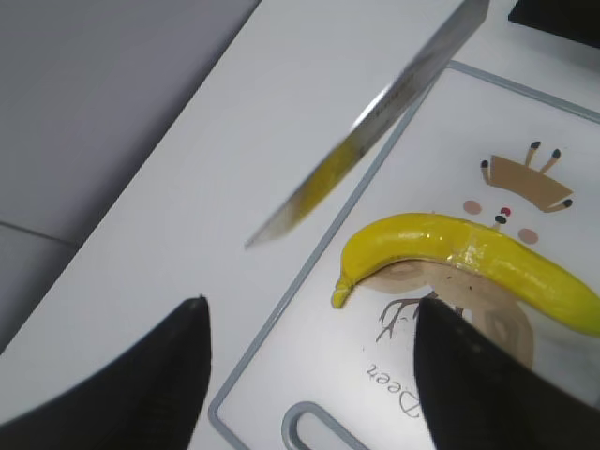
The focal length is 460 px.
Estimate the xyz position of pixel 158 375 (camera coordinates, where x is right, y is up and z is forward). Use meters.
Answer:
(-0.026, -0.030, 0.084)

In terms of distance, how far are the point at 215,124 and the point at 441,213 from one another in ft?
0.791

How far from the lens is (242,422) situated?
36.9cm

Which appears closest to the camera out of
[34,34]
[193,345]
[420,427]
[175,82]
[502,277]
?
[193,345]

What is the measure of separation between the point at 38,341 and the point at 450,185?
1.408 feet

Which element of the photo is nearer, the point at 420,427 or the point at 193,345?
the point at 193,345

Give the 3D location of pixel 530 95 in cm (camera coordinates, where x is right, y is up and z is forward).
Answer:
(17.5, 9.0, 35.8)

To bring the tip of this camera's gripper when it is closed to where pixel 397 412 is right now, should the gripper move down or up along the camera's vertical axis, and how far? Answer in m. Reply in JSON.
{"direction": "down", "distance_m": 0.110}

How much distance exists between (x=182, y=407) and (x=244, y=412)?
0.980 feet

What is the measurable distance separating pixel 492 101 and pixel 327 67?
0.151m

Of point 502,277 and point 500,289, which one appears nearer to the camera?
point 502,277

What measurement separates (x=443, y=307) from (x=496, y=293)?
0.239 metres

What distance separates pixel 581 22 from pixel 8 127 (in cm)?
46.9

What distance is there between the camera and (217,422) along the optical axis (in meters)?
0.377

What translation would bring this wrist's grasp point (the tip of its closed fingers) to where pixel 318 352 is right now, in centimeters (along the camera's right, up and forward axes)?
(1.0, -7.9, 24.1)

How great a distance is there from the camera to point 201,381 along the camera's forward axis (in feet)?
0.363

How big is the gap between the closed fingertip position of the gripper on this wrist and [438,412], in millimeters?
35

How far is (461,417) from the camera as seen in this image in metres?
0.090

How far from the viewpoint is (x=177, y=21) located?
1.538 ft

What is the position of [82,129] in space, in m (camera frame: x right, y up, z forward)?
(-0.212, 0.079, 0.448)

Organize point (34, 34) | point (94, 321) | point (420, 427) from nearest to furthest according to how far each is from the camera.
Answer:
point (420, 427), point (34, 34), point (94, 321)

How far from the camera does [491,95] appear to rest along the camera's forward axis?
36.8 cm

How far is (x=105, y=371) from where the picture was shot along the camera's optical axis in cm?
8.3

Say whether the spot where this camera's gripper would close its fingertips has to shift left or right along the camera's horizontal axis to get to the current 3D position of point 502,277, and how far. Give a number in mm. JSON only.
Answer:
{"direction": "right", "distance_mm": 128}

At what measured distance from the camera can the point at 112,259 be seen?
467 mm

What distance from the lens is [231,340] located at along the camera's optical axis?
395 mm

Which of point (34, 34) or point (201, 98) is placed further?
point (201, 98)
